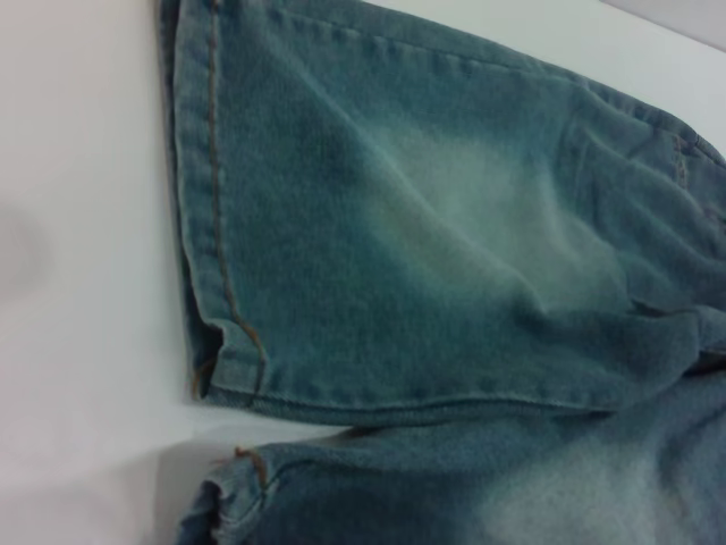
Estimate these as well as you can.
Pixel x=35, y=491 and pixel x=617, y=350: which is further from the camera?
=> pixel x=617, y=350
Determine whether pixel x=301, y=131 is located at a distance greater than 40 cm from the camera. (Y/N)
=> N
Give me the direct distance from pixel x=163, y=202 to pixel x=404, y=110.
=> 14.2 cm
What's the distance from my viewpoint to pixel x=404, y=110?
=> 33.7 cm
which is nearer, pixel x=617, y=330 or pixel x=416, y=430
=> pixel x=416, y=430
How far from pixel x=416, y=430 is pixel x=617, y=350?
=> 12.4 cm
